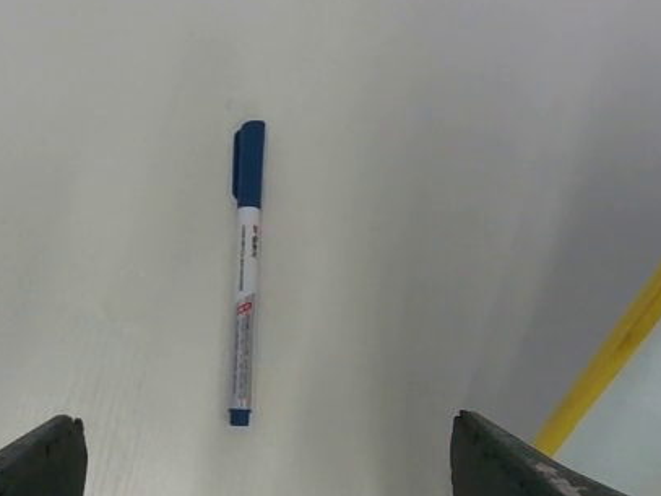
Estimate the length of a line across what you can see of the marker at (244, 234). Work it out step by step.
Actual span ≈ 13.9 cm
Edges: (236, 425), (250, 123)
Span in the image = sqrt((250 - 236)^2 + (425 - 123)^2) = 302 px
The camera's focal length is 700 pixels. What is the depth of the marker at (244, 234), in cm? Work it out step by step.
Depth = focal length * actual span / span in the image = 700 * 13.9 / 302 = 32.2 cm
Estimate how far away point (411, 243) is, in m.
0.334
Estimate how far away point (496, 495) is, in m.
0.116
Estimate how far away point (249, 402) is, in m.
0.316
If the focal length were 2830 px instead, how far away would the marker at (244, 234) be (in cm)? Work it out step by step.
Depth = focal length * actual span / span in the image = 2830 * 13.9 / 302 = 130.3 cm
